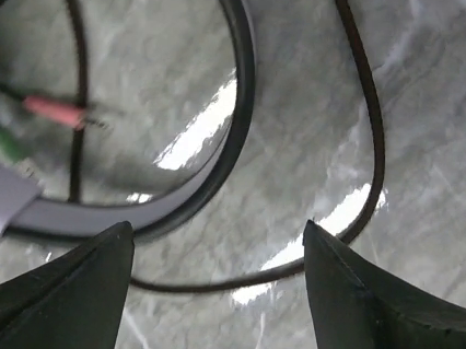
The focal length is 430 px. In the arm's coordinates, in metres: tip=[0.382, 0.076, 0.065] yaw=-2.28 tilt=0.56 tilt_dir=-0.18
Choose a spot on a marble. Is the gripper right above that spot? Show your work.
Marble: at (462, 4)
Going straight down, the gripper lands at: (257, 176)
Gap right in the image ≈ 0.074 m
Gap up in the image ≈ 0.074 m
Image right, in the arm's axes = (cos(yaw), sin(yaw)) = (cos(-2.28), sin(-2.28)) = (-0.651, -0.759)
Image up, in the arm's axes = (-sin(yaw), cos(yaw)) = (0.759, -0.651)
Move = gap right * image right + gap up * image up = 0.074 * (-0.651, -0.759) + 0.074 * (0.759, -0.651) = (0.008, -0.104) m
New position = tip + move = (0.382, 0.076) + (0.008, -0.104) = (0.390, -0.028) m
Distance to move = sqrt(0.008^2 + (-0.104)^2) = 0.104 m
Lined up (within 0.02 m)? 0.104 >= 0.02, so no
